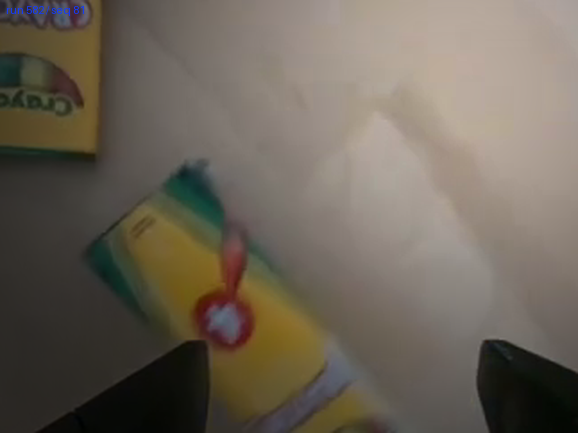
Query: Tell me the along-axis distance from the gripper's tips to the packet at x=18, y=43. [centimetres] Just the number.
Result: 5.3
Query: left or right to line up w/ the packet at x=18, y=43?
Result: left
